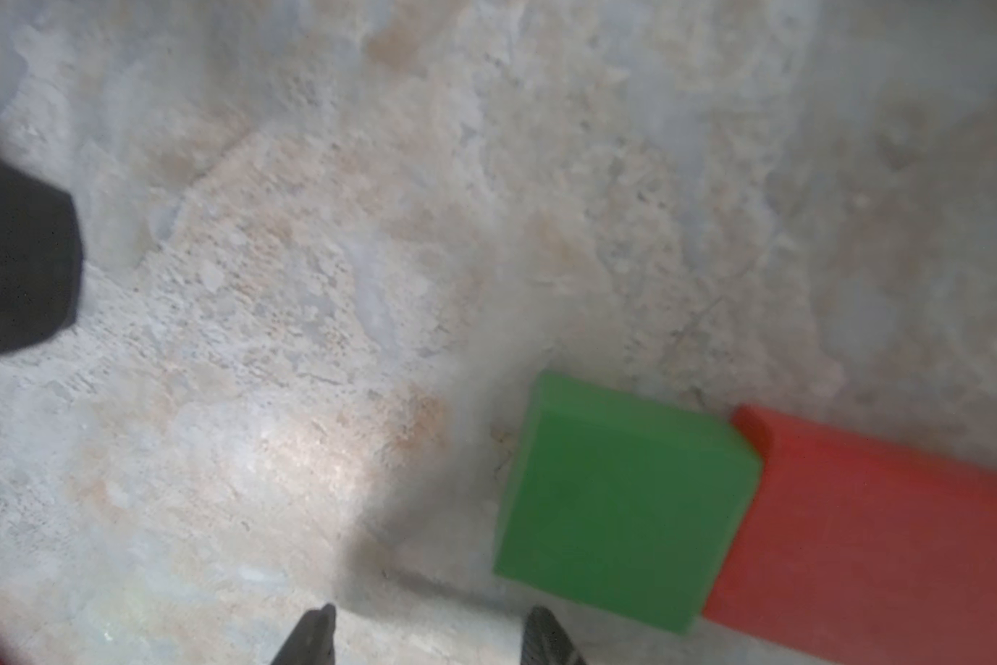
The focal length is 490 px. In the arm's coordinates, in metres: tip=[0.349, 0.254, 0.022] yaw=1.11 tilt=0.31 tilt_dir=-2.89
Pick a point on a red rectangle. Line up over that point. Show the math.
Red rectangle: at (923, 569)
Going straight down, the gripper lands at: (438, 595)
Offset right in the image ≈ 0.071 m
Offset up in the image ≈ 0.028 m
Image right, in the arm's axes = (cos(yaw), sin(yaw)) = (cos(1.11), sin(1.11)) = (0.445, 0.896)
Image up, in the arm's axes = (-sin(yaw), cos(yaw)) = (-0.896, 0.445)
Move = offset right · image right + offset up · image up = 0.071 · (0.445, 0.896) + 0.028 · (-0.896, 0.445) = (0.007, 0.076) m
Goal = tip + move = (0.349, 0.254) + (0.007, 0.076) = (0.356, 0.330) m
Length of the move = √(0.007² + 0.076²) = 0.076 m
Lined up already (within 0.02 m)? 0.076 ≥ 0.02, so no
